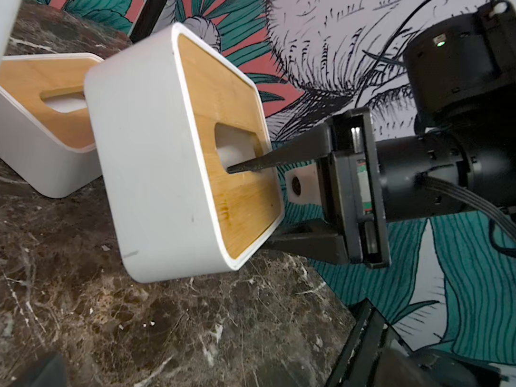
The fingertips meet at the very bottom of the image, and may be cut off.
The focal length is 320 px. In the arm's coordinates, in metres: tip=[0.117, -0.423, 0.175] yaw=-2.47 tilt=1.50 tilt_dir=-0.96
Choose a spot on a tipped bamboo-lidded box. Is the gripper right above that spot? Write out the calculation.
Tipped bamboo-lidded box: at (165, 155)
Going straight down, the gripper lands: below the picture
Offset right in the picture ≈ -0.034 m
Offset up in the picture ≈ 0.083 m
Picture right, in the arm's axes = (cos(yaw), sin(yaw)) = (cos(-2.47), sin(-2.47)) = (-0.783, -0.622)
Picture up, in the arm's axes = (-sin(yaw), cos(yaw)) = (0.622, -0.783)
Move = offset right * picture right + offset up * picture up = -0.034 * (-0.783, -0.622) + 0.083 * (0.622, -0.783) = (0.078, -0.044) m
New position = tip + move = (0.117, -0.423) + (0.078, -0.044) = (0.195, -0.467) m
Length of the move = sqrt(0.078^2 + (-0.044)^2) = 0.090 m
Lined up (within 0.02 m)? 0.090 >= 0.02, so no
